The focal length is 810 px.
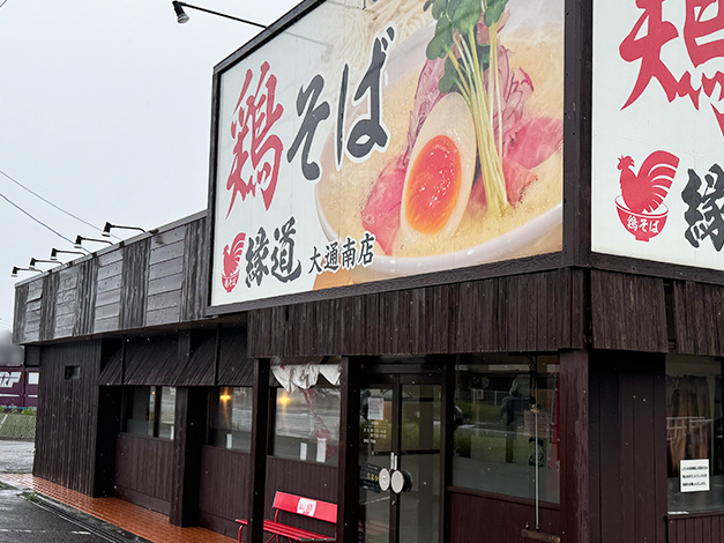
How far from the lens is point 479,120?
21.2ft

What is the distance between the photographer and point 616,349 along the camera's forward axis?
18.6ft

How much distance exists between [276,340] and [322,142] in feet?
7.65

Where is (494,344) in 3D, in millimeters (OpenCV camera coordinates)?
(1020, 562, 6117)

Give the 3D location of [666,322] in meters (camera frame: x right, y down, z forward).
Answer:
(2.27, 0.38, 5.81)

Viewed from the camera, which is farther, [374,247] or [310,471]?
[310,471]

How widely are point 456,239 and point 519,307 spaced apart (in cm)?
96

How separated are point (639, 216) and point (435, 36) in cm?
256

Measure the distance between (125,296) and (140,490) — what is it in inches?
162

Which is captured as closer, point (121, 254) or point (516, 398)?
point (516, 398)

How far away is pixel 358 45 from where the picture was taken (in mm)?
8320

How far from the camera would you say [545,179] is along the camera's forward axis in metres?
5.72

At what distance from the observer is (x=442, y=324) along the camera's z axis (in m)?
6.76

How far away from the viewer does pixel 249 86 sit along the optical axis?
10.6 metres

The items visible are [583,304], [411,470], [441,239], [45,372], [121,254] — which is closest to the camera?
[583,304]

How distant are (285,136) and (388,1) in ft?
7.55

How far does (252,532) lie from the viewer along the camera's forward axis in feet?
31.6

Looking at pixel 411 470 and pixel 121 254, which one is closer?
pixel 411 470

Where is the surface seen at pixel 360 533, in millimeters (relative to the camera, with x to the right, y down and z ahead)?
(-8, 3407, 10459)

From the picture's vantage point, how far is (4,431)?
3834cm

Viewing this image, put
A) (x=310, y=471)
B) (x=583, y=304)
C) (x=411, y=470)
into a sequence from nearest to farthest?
(x=583, y=304)
(x=411, y=470)
(x=310, y=471)

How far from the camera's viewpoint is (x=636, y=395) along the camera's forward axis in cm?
652

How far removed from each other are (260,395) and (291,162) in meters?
2.83
